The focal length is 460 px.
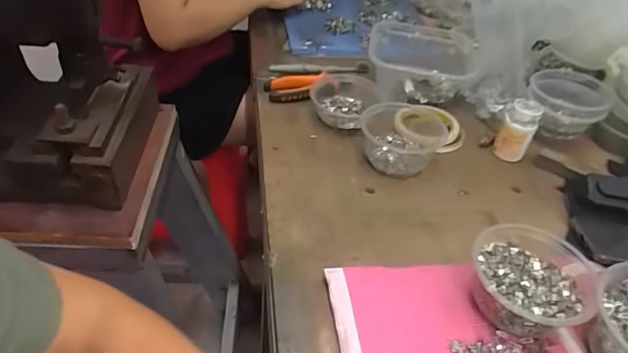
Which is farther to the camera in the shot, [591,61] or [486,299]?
[591,61]

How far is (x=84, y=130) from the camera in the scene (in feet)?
1.795

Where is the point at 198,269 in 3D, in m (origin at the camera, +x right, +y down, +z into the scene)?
(-0.276, 0.221, 1.096)

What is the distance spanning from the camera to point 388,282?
48.5cm

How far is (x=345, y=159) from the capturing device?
0.650m

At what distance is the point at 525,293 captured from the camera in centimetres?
43.4

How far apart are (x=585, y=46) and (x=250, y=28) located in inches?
23.50

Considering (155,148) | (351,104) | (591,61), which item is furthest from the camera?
(591,61)

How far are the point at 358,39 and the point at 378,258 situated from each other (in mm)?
494

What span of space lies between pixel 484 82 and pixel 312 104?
29.8 centimetres

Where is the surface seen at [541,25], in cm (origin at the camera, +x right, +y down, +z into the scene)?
(37.3, -24.9, 77.8)

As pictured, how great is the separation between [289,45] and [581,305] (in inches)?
25.03

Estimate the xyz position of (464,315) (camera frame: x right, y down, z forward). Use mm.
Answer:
(151, 139, 467)

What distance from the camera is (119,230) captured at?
56.5cm

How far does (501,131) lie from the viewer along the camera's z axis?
66.7 cm

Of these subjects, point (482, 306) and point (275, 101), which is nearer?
point (482, 306)

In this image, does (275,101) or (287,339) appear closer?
(287,339)

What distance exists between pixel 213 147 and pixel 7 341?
32.56 inches

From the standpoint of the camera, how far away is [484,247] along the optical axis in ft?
1.557

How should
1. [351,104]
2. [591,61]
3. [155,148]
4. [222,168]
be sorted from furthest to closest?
[222,168] → [591,61] → [351,104] → [155,148]

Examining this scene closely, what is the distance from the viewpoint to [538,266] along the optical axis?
46.3cm

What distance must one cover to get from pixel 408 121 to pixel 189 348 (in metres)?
0.496

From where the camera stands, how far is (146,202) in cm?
60.5
